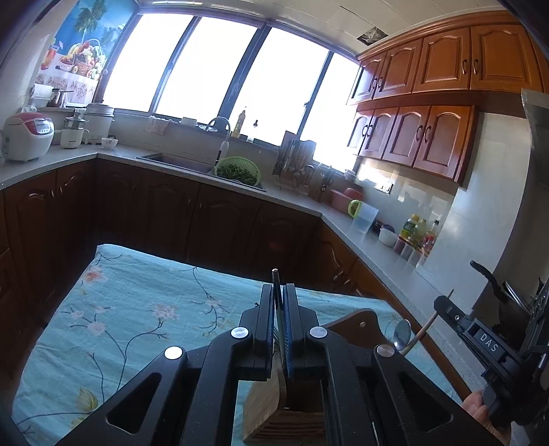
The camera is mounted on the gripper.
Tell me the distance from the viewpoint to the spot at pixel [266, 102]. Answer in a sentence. The camera is separated from the spot at pixel [266, 102] by 65.0 inches.
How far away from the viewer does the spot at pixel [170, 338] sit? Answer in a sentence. In camera coordinates, the spot at pixel [170, 338] has a depth of 10.0 inches.
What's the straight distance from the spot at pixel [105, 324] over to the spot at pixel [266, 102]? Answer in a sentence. The distance separating the spot at pixel [105, 324] and the spot at pixel [266, 102] is roughly 73.6 inches.
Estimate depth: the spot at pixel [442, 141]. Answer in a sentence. The spot at pixel [442, 141] appears at a camera distance of 30.8 inches.
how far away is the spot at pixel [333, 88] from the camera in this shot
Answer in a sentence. The spot at pixel [333, 88] has a depth from the camera of 66.4 inches.
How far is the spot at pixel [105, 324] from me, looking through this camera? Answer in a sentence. Seen from the camera, the spot at pixel [105, 324] lies at a depth of 8.5 inches.
